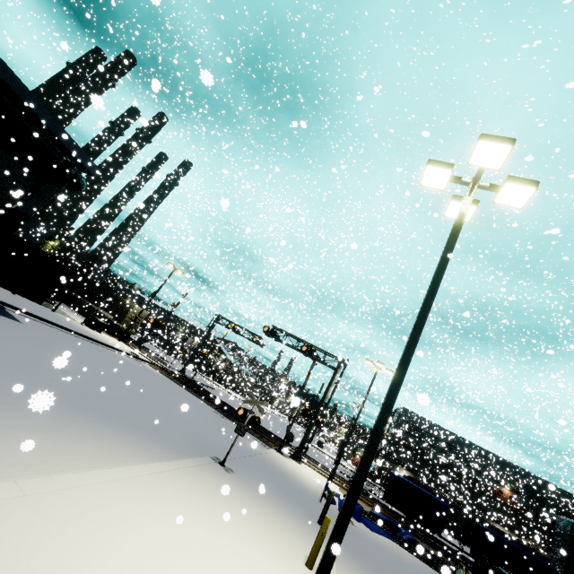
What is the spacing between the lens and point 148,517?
5488 mm

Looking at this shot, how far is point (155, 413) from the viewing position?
1375cm

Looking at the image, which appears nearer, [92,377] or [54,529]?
[54,529]

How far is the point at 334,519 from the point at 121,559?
1161cm

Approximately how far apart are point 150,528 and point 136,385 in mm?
13583

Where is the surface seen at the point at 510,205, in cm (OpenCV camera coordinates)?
(551, -200, 706)

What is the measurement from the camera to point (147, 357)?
31.6 meters

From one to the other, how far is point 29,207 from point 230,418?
71.6ft

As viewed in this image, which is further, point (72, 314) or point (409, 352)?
point (72, 314)

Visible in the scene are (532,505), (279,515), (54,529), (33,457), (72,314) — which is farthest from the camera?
(532,505)

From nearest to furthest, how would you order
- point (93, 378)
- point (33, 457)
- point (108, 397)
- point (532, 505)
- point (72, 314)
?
point (33, 457)
point (108, 397)
point (93, 378)
point (72, 314)
point (532, 505)

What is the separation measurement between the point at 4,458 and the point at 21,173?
68.9ft

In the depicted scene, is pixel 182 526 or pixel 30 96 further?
pixel 30 96

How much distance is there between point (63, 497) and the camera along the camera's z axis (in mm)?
4727

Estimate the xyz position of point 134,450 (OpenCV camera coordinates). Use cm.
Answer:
(-456, 491, 861)

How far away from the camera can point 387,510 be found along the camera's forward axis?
80.4 ft

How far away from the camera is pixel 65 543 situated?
12.9ft

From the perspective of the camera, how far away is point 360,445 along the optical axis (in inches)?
2549

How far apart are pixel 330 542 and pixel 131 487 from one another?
4.36 meters

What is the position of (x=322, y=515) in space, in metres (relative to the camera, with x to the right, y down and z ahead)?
(1.36, 8.79, 11.05)

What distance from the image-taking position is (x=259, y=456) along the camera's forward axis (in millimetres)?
16484

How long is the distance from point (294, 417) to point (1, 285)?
19.8 meters

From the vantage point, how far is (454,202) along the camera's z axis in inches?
306
